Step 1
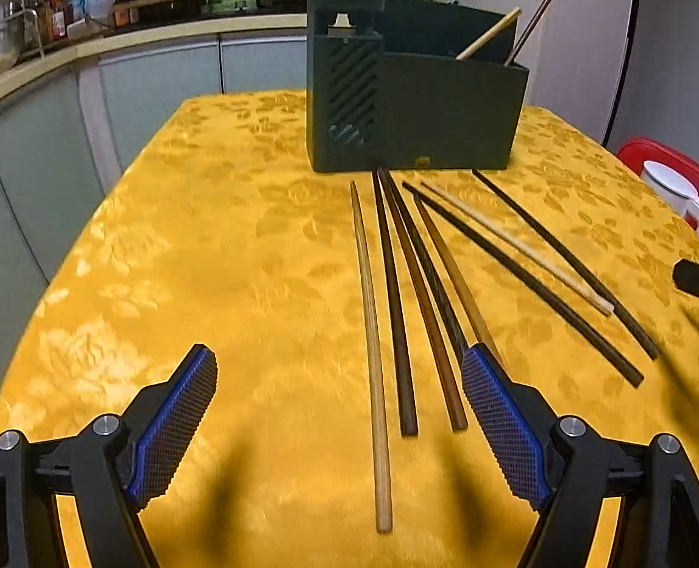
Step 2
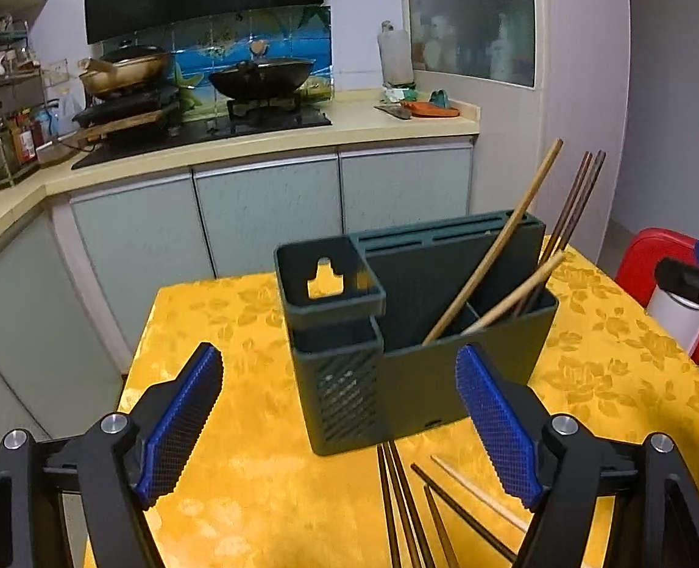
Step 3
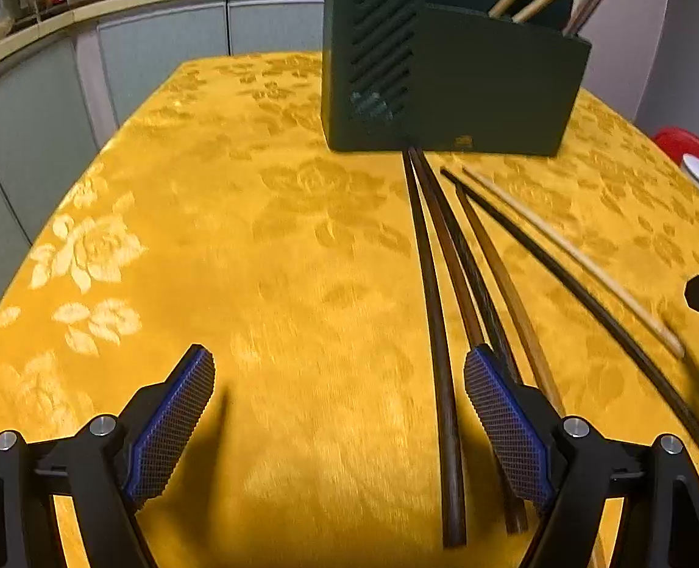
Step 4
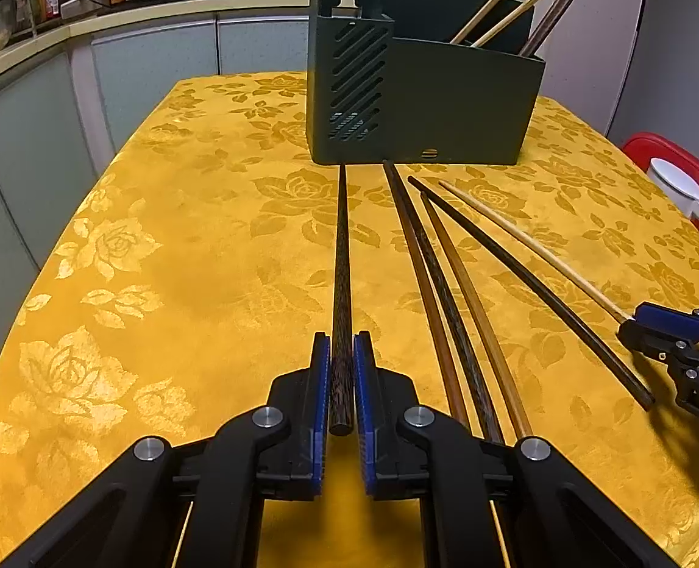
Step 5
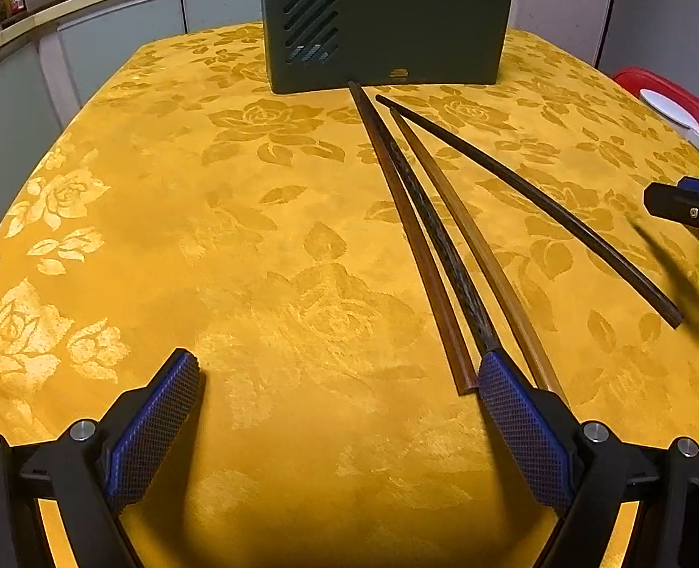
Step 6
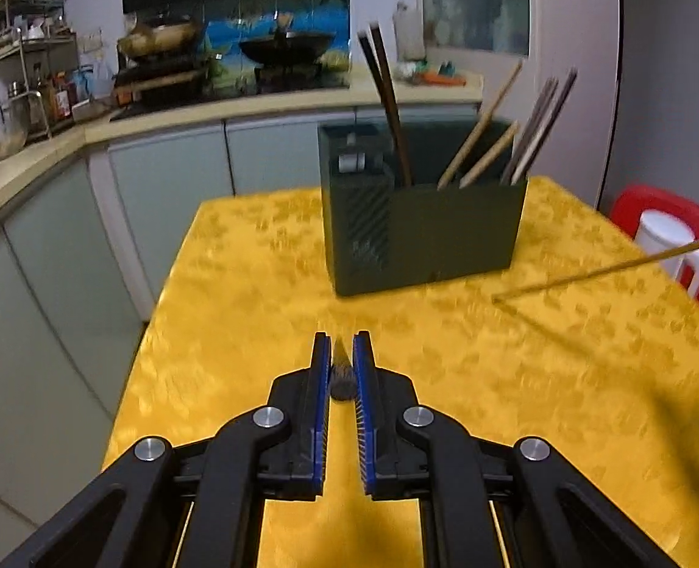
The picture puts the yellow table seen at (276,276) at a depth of 17 inches.
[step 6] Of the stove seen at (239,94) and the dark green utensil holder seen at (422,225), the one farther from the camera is the stove.
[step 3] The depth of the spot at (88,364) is 5 inches.
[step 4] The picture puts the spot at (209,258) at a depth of 9 inches.
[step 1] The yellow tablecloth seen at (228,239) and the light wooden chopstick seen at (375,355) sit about 5 inches from each other.
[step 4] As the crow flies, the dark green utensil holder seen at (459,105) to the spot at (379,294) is 7 inches.
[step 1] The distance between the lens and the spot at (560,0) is 23 inches.
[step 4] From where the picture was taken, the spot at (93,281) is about 8 inches away.
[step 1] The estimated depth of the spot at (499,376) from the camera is 4 inches.
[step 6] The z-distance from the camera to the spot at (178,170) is 38 inches.
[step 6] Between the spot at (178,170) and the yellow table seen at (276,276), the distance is 29 inches.
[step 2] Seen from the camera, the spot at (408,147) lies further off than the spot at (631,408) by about 25 inches.
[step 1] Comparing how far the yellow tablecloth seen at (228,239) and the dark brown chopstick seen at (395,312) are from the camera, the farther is the yellow tablecloth.
